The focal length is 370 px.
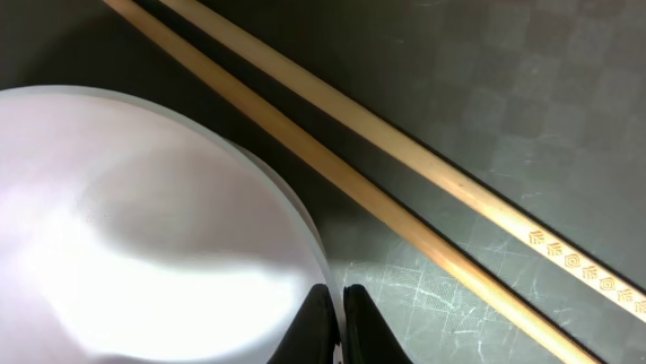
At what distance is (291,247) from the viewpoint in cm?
11.7

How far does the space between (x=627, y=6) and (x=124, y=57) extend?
0.494 feet

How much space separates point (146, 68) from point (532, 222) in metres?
0.131

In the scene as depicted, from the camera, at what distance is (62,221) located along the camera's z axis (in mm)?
120

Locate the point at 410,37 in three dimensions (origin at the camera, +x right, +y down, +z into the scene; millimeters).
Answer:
(26, -43, 107)

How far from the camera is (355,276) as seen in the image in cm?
12.5

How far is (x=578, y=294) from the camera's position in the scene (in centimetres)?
12.0

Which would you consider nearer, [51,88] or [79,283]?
[51,88]

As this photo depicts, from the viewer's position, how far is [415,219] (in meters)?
0.117

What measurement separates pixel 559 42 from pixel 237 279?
0.125 meters

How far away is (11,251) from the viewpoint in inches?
4.57

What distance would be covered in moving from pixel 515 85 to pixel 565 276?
0.214 feet

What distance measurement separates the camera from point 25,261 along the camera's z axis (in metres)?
0.118

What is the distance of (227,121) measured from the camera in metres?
0.116

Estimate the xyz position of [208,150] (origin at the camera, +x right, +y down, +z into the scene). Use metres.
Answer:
(-0.034, -0.009, 0.111)

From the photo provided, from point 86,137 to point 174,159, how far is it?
0.025 m

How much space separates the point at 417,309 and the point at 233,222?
2.70 inches

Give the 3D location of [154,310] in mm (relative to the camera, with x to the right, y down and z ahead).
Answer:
(-58, 44, 129)

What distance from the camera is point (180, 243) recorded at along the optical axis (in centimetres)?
12.3
